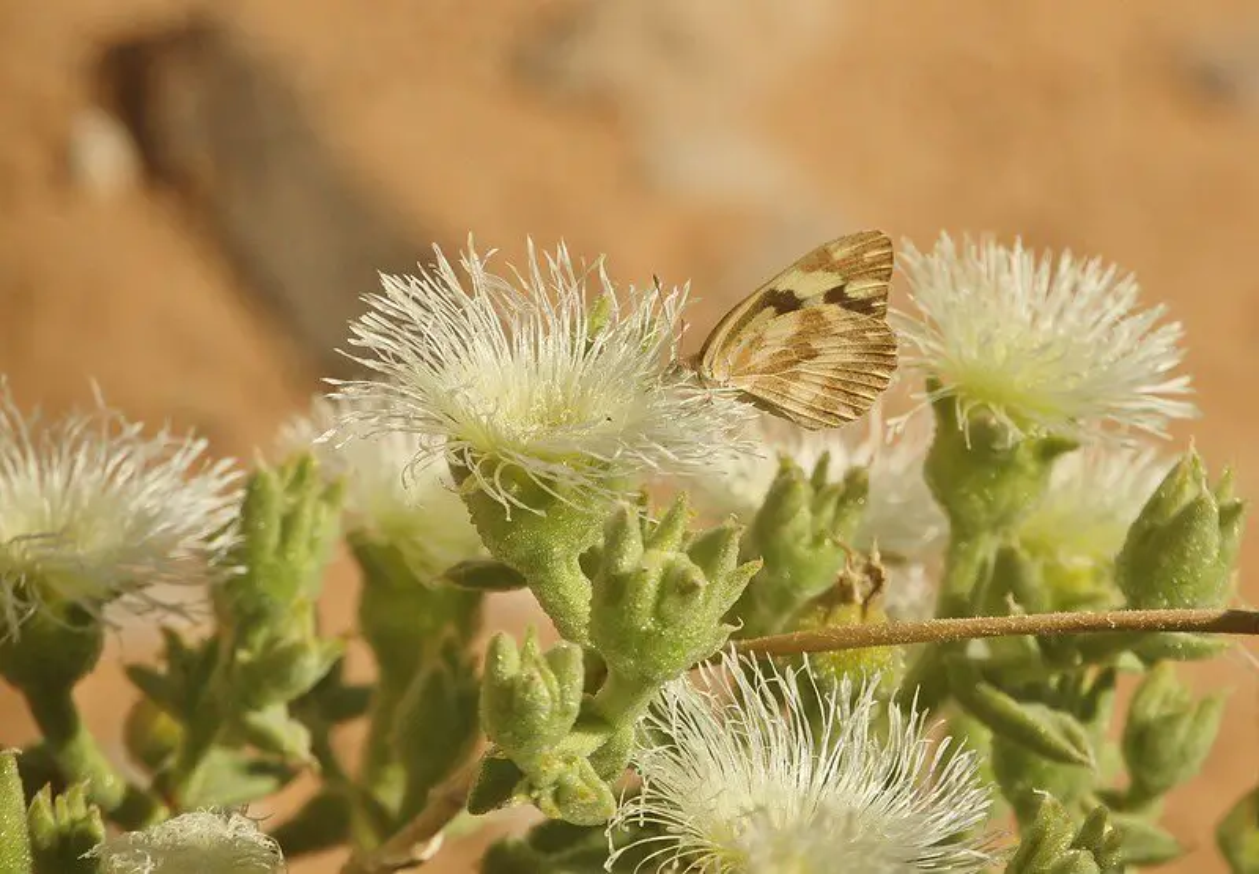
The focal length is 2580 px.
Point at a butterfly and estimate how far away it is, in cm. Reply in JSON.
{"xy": [811, 336], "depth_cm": 26.5}
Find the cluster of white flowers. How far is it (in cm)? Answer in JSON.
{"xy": [534, 378], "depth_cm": 26.5}
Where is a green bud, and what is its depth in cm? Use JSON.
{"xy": [663, 596], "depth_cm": 23.6}
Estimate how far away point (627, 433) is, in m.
0.254
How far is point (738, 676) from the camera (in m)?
0.251
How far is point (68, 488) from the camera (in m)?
0.302
